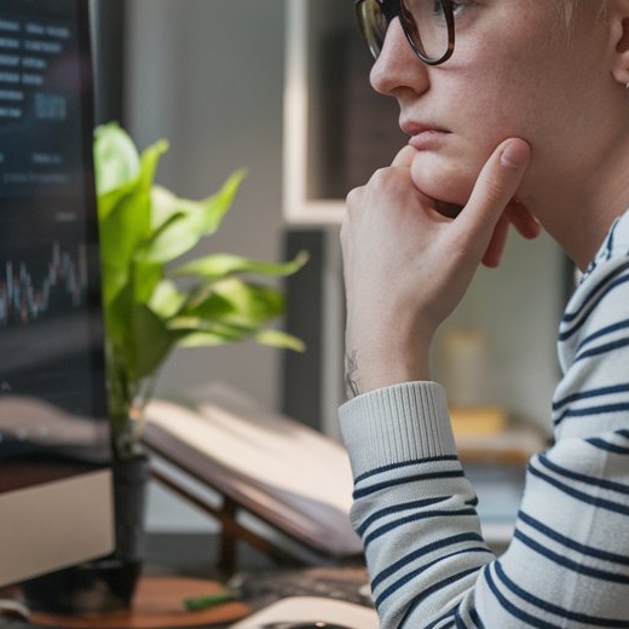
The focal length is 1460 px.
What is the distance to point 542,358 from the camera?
2.32 m

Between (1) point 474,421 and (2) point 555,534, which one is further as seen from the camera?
(1) point 474,421

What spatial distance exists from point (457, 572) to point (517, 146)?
27 centimetres

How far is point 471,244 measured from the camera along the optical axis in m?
0.96

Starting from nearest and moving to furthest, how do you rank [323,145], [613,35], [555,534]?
[555,534] → [613,35] → [323,145]

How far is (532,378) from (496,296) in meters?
0.14

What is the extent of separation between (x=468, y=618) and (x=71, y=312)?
0.50 m

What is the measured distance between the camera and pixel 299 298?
2.35 meters

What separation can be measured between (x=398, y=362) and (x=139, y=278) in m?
0.61

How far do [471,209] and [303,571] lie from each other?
61cm

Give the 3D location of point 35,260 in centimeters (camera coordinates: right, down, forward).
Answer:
(-22, -4, 112)

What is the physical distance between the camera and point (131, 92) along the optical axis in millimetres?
2407

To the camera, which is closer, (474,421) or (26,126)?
(26,126)

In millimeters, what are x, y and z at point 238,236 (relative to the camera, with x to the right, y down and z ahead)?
(-124, -128, 2386)

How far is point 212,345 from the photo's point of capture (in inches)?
95.0

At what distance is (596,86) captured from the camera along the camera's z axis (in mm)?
915

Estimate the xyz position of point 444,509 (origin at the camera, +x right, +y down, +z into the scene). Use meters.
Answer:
(0.08, 0.11, 0.86)

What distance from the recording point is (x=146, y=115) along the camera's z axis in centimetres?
240

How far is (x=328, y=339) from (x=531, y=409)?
1.14ft

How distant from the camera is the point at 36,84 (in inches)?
44.5

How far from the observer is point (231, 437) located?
5.34 ft

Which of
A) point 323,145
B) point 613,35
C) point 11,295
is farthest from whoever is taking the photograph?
point 323,145

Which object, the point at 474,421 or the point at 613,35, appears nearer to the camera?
the point at 613,35
